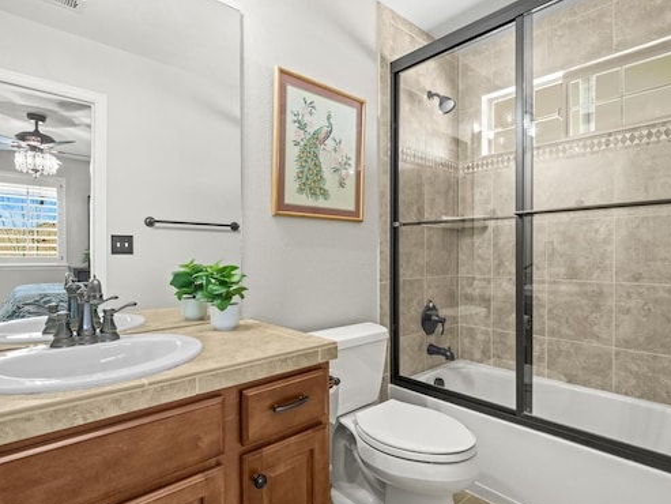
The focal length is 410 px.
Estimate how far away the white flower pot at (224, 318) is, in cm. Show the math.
Opposite edges: (209, 313), (240, 313)
Actual size ≈ 10.6 cm
Apparent size = 240 − 209 = 31 px
Distance from the camera = focal length × actual size / apparent size = 410 × 10.6 / 31 = 140.2 cm
